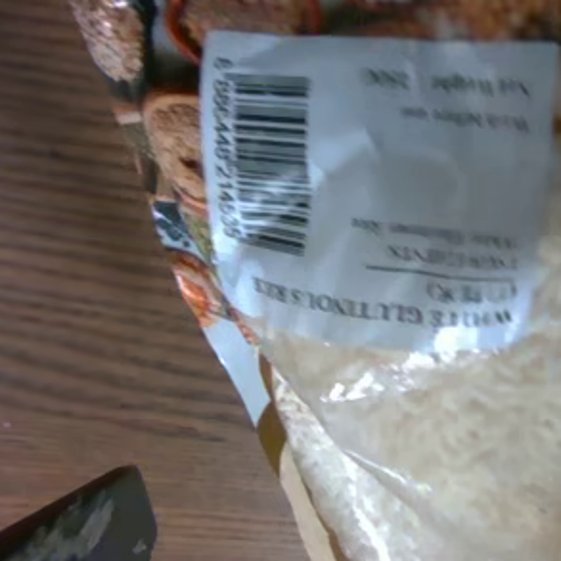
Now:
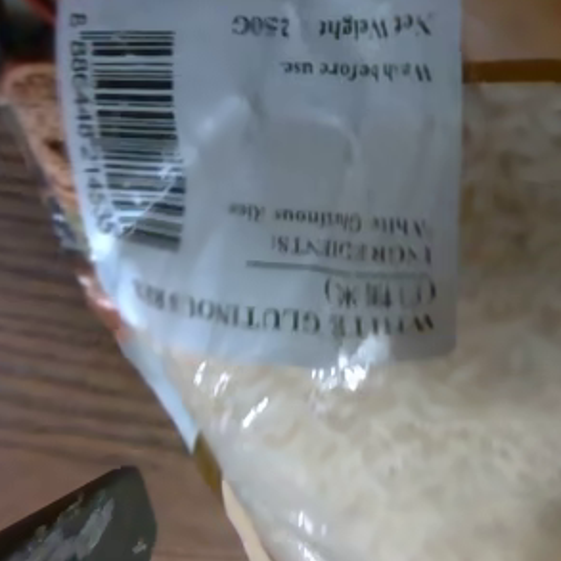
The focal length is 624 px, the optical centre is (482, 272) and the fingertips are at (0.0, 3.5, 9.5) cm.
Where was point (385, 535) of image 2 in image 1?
[442, 492]
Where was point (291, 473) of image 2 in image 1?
[369, 440]
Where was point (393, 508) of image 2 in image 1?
[452, 469]
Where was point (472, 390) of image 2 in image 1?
[531, 371]
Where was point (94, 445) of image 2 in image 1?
[168, 419]
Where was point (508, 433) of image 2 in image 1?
[554, 408]
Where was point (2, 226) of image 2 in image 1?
[111, 226]
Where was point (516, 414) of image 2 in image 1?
out of view
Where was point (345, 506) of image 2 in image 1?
[412, 467]
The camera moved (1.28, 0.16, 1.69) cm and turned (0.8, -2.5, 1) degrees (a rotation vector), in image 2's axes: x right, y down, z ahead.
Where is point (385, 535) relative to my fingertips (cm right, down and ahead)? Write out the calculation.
In image 1: (442, 492)
Lens distortion: small
With the camera's turn undone = (442, 492) rotated by (-0.8, 2.5, -1) degrees = (473, 502)
Shift in x = 473 - 385 = 88 px
Pixels from centre = 473 - 482 = -9 px
Depth = (focal length * move right - pixels from centre * move ahead) / shift = (624 * 1.28 - (-9) * 1.69) / 88 = (798.72 - (-15.21)) / 88 = 813.93 / 88 = 9.2 cm
Right of the camera = (x - centre x) * depth / focal length = (385 - 482) * 9.2 / 624 = -1.4 cm
Down from the camera = (y - centre y) * depth / focal length = (535 - 272) * 9.2 / 624 = 3.9 cm
From the fingertips = (right, down, depth) - fingertips = (-1.4, 3.9, 9.2) - (0.0, 3.5, 9.5) = (-1.4, 0.4, -0.3) cm
Between the fingers? yes
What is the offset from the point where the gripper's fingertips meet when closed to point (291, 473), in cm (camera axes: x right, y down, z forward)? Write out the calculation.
In image 1: (369, 440)
Lens distortion: small
With the camera's turn undone = (369, 440) rotated by (-0.8, 2.5, -1) degrees = (400, 450)
Shift in x = 400 - 291 = 109 px
Pixels from centre = 400 - 482 = -82 px
Depth = (focal length * move right - pixels from centre * move ahead) / shift = (624 * 1.28 - (-82) * 1.69) / 109 = (798.72 - (-138.58)) / 109 = 937.3 / 109 = 8.6 cm
Right of the camera = (x - centre x) * depth / focal length = (291 - 482) * 8.6 / 624 = -2.6 cm
Down from the camera = (y - centre y) * depth / focal length = (473 - 272) * 8.6 / 624 = 2.8 cm
From the fingertips = (right, down, depth) - fingertips = (-2.6, 2.8, 8.6) - (0.0, 3.5, 9.5) = (-2.6, -0.7, -0.9) cm
Between the fingers? maybe
